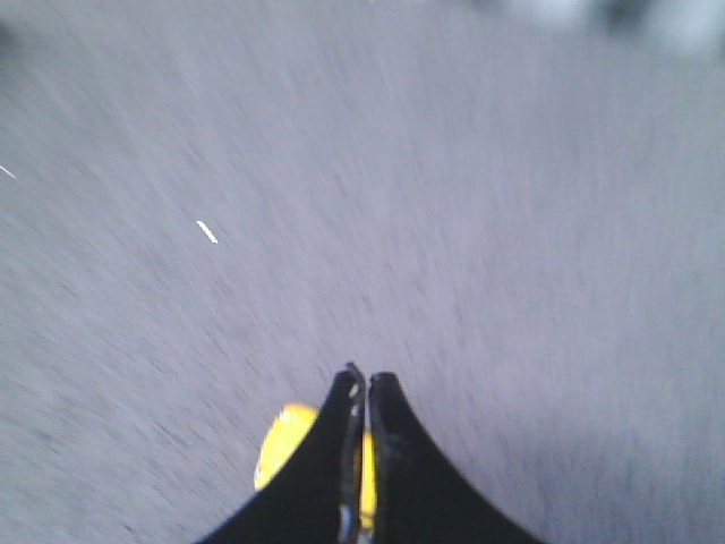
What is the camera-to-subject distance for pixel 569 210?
0.403 m

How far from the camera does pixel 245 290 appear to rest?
14.07 inches

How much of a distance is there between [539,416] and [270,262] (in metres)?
0.194

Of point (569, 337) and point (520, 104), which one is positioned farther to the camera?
point (520, 104)

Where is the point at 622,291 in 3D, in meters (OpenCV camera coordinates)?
(0.171, 0.021, 0.373)

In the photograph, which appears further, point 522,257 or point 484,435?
point 522,257

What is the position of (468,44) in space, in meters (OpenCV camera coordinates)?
(0.086, -0.183, 0.475)

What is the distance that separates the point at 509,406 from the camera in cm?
33.2

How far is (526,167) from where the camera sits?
0.420 m

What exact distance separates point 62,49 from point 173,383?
29.5 centimetres

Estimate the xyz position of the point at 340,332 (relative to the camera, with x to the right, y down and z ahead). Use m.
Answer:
(-0.017, 0.046, 0.349)

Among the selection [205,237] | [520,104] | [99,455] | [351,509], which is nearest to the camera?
[351,509]

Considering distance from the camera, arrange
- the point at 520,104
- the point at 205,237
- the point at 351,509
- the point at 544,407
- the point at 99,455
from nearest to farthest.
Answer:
the point at 351,509, the point at 99,455, the point at 544,407, the point at 205,237, the point at 520,104

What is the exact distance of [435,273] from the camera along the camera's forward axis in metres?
0.373

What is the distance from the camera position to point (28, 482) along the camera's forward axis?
0.976 ft

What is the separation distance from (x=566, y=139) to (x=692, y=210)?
0.339ft

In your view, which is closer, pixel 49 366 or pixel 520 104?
pixel 49 366

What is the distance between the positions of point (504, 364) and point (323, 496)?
0.291 m

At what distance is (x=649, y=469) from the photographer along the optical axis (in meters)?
0.319

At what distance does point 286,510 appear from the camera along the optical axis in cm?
6.8

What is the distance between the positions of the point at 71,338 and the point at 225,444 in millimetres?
115

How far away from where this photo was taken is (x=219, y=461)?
0.308 metres

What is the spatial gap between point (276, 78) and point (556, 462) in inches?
13.41
